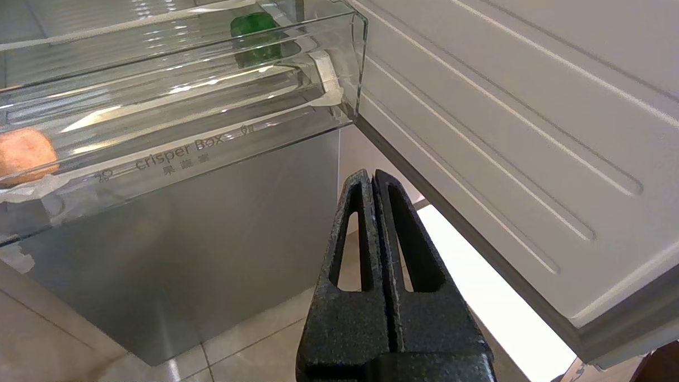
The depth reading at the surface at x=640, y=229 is 23.5 centimeters.
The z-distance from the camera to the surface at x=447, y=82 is 32.3 centimeters.
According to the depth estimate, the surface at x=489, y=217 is 35.4 centimeters from the camera.
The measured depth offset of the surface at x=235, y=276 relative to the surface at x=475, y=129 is 59.2 centimeters.
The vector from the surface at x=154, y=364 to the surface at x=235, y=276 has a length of 40.6 centimeters.
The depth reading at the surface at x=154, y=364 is 103.0 centimeters.
